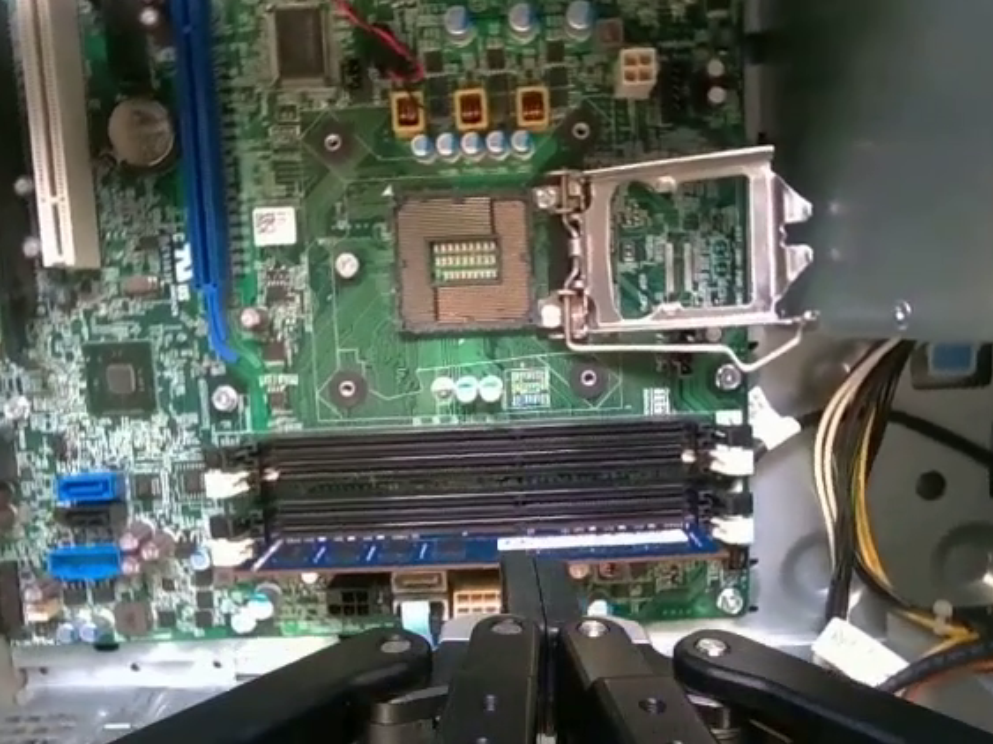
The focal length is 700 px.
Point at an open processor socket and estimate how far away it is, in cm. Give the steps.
Location: (468, 263)
Edge pixels: (461, 197), (466, 331)
Apparent size = sqrt((466 - 461)^2 + (331 - 197)^2) = 134 px
Physical size ≈ 4.0 cm
Distance = focal length * physical size / apparent size = 700 * 4.0 / 134 = 20.9 cm
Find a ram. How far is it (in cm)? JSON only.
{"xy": [380, 549], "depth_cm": 20.6}
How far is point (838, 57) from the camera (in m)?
0.171
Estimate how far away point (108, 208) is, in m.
0.214
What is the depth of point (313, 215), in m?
0.213
